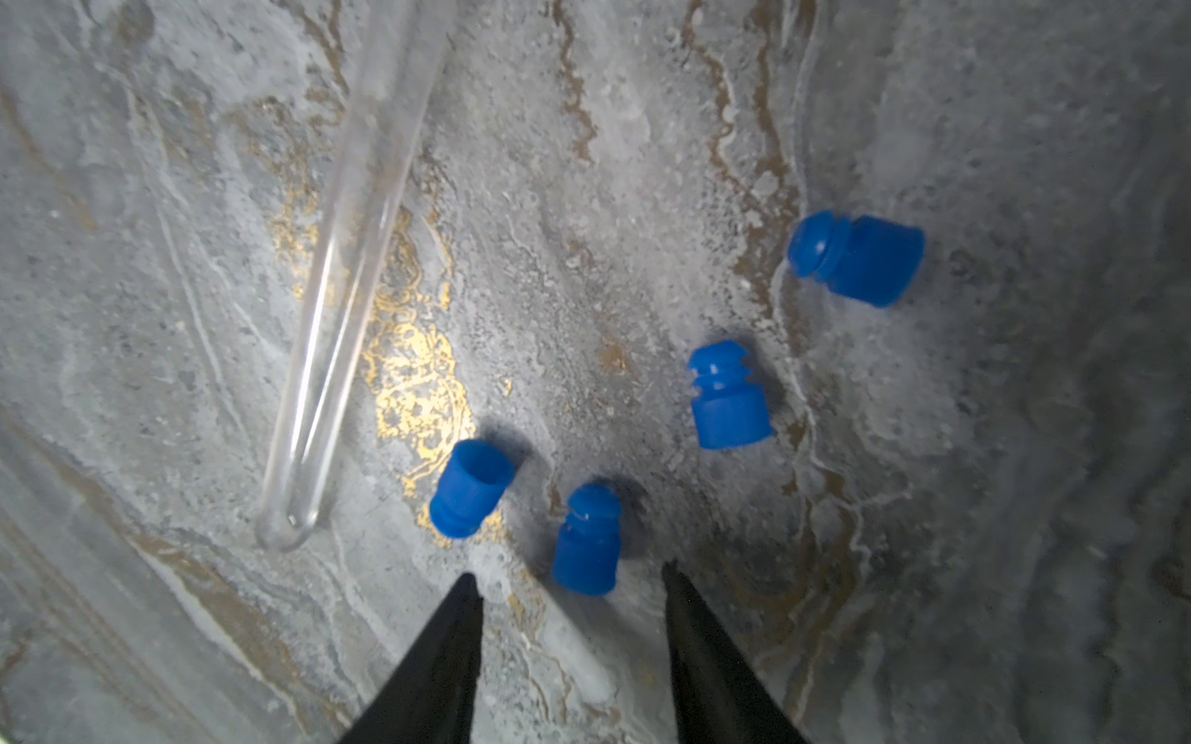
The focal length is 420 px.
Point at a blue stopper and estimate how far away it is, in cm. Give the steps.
Location: (585, 537)
Edge pixels: (558, 534), (622, 543)
Size in the image = √((622 - 558)² + (543 - 534)²) = 65 px
Physical size ≈ 1.5 cm
Depth = focal length × physical size / size in the image = 420 × 1.5 / 65 = 9.7 cm
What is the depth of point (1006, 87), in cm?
8.6
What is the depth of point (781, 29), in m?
0.089
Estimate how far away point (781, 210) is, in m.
0.094
